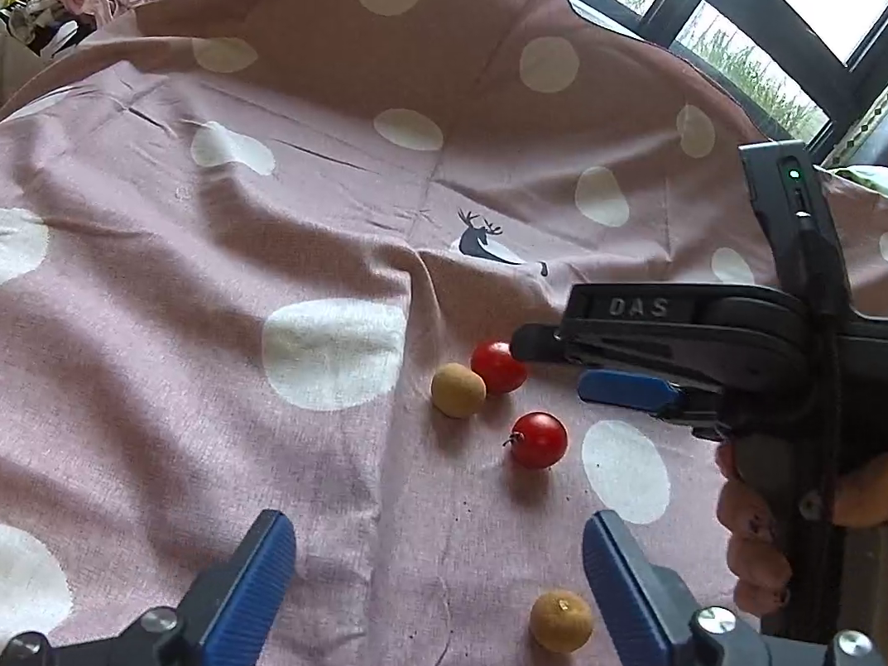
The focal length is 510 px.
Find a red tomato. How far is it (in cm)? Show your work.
Location: (539, 439)
Edge pixels: (529, 468), (548, 413)
Apparent span = sqrt((548 - 529)^2 + (468 - 413)^2) = 58 px
Physical span: about 2.8 cm
Depth = focal length * physical span / apparent span = 510 * 2.8 / 58 = 24.6 cm
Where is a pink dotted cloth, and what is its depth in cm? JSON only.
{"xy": [180, 301], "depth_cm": 20.5}
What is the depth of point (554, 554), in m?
0.227
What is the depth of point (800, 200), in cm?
12.9
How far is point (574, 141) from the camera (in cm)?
46.7
